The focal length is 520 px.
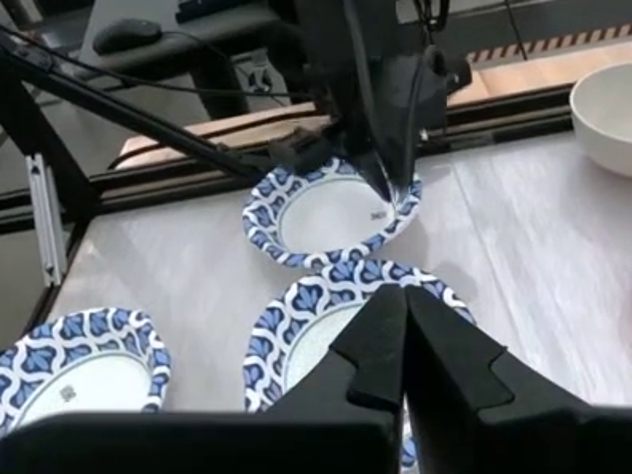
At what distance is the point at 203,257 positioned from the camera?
0.579m

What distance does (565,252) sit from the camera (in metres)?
0.473

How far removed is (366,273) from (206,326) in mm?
171

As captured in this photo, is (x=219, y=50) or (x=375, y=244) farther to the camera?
(x=219, y=50)

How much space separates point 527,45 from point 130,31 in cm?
213.5

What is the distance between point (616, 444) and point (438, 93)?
36.6 cm

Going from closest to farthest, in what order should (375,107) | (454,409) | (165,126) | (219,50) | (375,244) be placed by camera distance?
1. (454,409)
2. (375,107)
3. (375,244)
4. (165,126)
5. (219,50)

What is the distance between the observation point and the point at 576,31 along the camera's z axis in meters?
2.409

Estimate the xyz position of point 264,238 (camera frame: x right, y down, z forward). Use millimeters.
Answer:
(-51, 1, 521)

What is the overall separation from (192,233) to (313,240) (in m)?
0.156

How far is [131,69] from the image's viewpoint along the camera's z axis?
2.778ft

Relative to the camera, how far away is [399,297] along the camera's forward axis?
0.095 meters

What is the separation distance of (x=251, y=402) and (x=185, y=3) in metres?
0.745

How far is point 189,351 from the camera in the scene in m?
0.495

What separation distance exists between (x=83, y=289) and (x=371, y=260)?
33.3cm

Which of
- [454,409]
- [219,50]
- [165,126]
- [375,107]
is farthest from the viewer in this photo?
[219,50]

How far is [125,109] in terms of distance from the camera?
1.882 feet

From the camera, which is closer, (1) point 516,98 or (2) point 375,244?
(2) point 375,244

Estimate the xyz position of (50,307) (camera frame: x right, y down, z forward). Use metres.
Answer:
(-0.286, 0.076, 0.577)

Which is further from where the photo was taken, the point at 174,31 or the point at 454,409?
the point at 174,31

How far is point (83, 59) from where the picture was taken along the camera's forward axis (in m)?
0.865

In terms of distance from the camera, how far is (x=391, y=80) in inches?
13.82

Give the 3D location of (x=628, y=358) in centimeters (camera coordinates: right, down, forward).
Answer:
(24.6, 9.6, 39.0)
